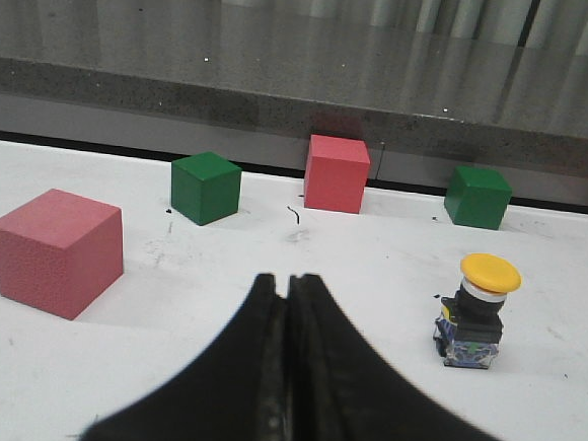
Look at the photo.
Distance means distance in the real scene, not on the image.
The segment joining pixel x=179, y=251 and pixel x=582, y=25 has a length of 1104 mm.
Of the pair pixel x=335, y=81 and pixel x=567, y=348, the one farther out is pixel x=335, y=81.
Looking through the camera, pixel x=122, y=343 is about 331 mm away.
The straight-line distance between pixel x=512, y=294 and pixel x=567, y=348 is 64 mm.
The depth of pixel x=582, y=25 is 1101 mm.
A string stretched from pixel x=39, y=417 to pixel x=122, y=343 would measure 65 mm.
